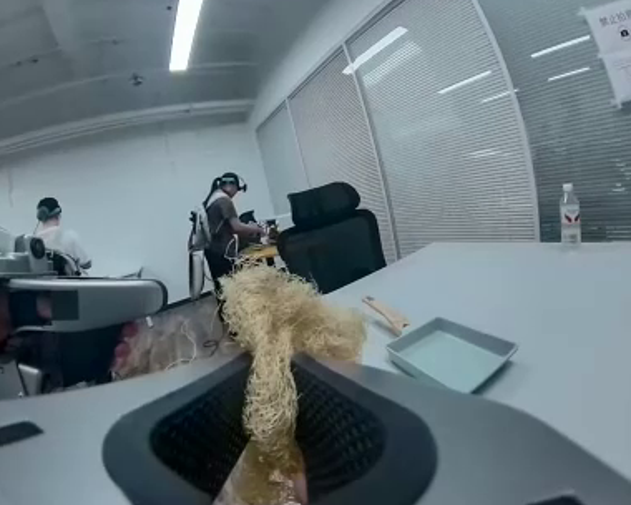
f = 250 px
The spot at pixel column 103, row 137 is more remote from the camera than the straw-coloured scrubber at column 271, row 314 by 2.45 m.
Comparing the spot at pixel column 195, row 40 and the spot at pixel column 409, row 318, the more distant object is the spot at pixel column 195, row 40.
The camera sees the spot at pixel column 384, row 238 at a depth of 2.11 m.
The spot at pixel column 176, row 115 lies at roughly 2.86 m from the camera.
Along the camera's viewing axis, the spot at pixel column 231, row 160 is 3.42 m out.
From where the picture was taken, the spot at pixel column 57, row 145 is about 2.24 m away.
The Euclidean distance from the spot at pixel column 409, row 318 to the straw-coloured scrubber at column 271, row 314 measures 0.58 m.
